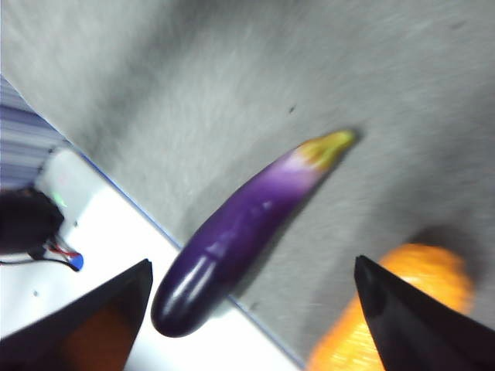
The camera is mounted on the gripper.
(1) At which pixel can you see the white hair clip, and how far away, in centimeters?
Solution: I'd need a view that shows the white hair clip, and this one doesn't.
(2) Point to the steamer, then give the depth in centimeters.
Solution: I don't see the steamer anywhere in the frame.
